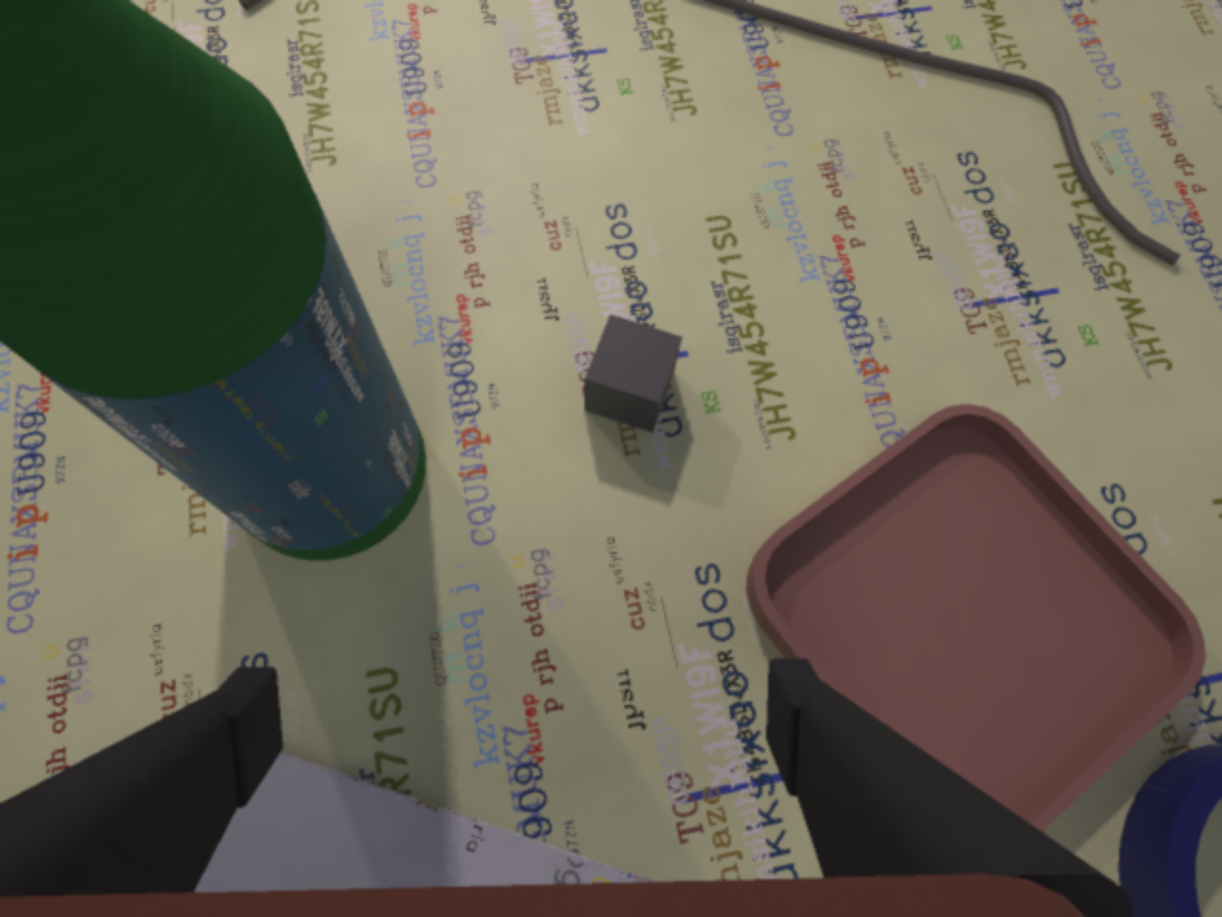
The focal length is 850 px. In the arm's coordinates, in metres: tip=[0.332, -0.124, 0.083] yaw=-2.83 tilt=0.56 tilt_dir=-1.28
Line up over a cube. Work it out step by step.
Cube: at (631, 373)
Where the gripper would land: (550, 742)
Offset right in the picture ≈ 0.026 m
Offset up in the picture ≈ 0.118 m
Picture right, in the arm's axes = (cos(yaw), sin(yaw)) = (cos(-2.83), sin(-2.83)) = (-0.952, -0.307)
Picture up, in the arm's axes = (-sin(yaw), cos(yaw)) = (0.307, -0.952)
Move = offset right × picture right + offset up × picture up = 0.026 × (-0.952, -0.307) + 0.118 × (0.307, -0.952) = (0.011, -0.120) m
New position = tip + move = (0.332, -0.124) + (0.011, -0.120) = (0.343, -0.244) m
Length of the move = √(0.011² + (-0.120)²) = 0.121 m
Lined up before moving (within 0.02 m)? 0.121 ≥ 0.02, so no
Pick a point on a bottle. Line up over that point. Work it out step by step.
Bottle: at (191, 279)
Where the gripper would land: (550, 742)
Offset right in the picture ≈ -0.058 m
Offset up in the picture ≈ 0.070 m
Picture right, in the arm's axes = (cos(yaw), sin(yaw)) = (cos(-2.83), sin(-2.83)) = (-0.952, -0.307)
Picture up, in the arm's axes = (-sin(yaw), cos(yaw)) = (0.307, -0.952)
Move = offset right × picture right + offset up × picture up = -0.058 × (-0.952, -0.307) + 0.070 × (0.307, -0.952) = (0.077, -0.049) m
New position = tip + move = (0.332, -0.124) + (0.077, -0.049) = (0.409, -0.173) m
Length of the move = √(0.077² + (-0.049)²) = 0.091 m
Lined up before moving (within 0.02 m)? 0.091 ≥ 0.02, so no
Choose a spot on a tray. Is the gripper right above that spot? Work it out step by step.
Tray: at (980, 612)
Where the gripper would land: (550, 742)
Offset right in the picture ≈ 0.145 m
Offset up in the picture ≈ 0.039 m
Picture right, in the arm's axes = (cos(yaw), sin(yaw)) = (cos(-2.83), sin(-2.83)) = (-0.952, -0.307)
Picture up, in the arm's axes = (-sin(yaw), cos(yaw)) = (0.307, -0.952)
Move = offset right × picture right + offset up × picture up = 0.145 × (-0.952, -0.307) + 0.039 × (0.307, -0.952) = (-0.126, -0.082) m
New position = tip + move = (0.332, -0.124) + (-0.126, -0.082) = (0.206, -0.206) m
Length of the move = √((-0.126)² + (-0.082)²) = 0.150 m
Lined up (within 0.02 m)? 0.150 ≥ 0.02, so no
